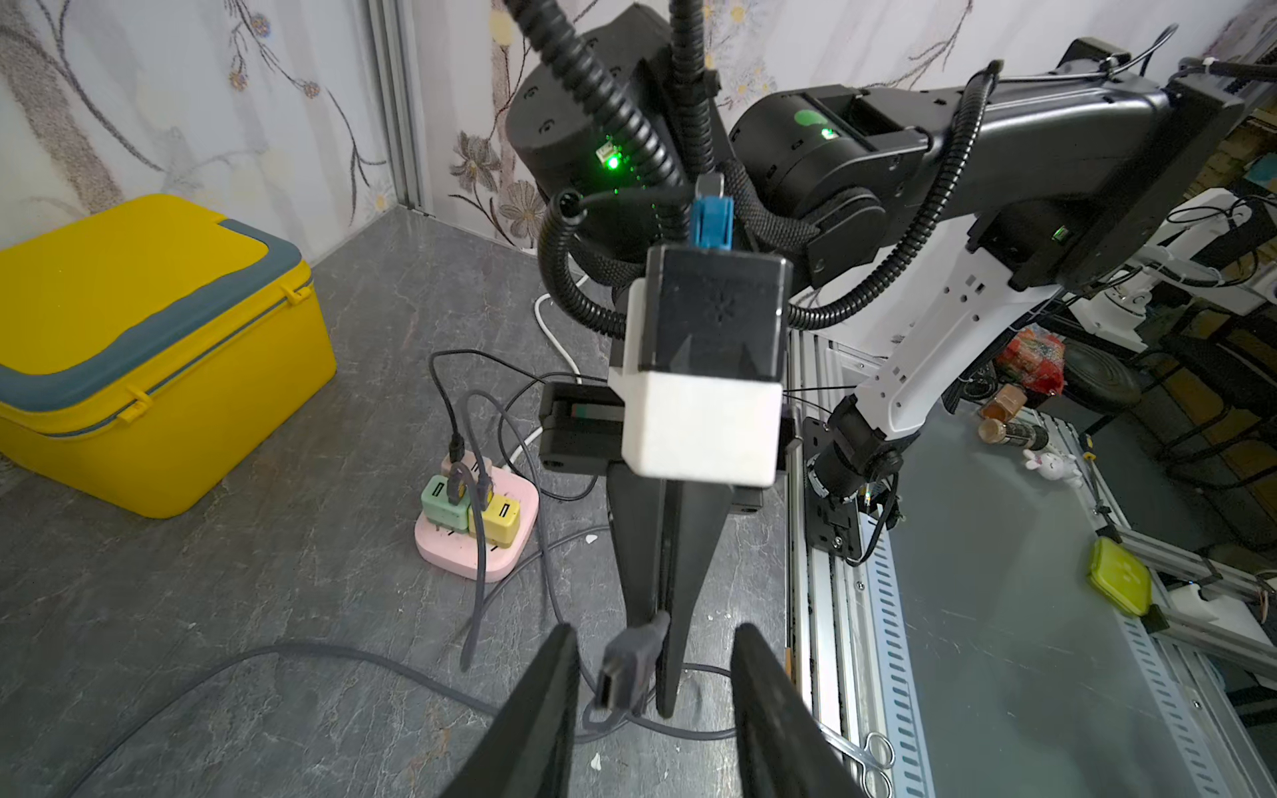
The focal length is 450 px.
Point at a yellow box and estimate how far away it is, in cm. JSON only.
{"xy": [166, 347], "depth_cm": 33.3}
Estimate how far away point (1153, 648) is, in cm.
57.5
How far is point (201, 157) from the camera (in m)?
0.487
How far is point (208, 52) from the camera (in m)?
0.467
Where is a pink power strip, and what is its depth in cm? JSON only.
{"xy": [445, 546], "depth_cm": 41.3}
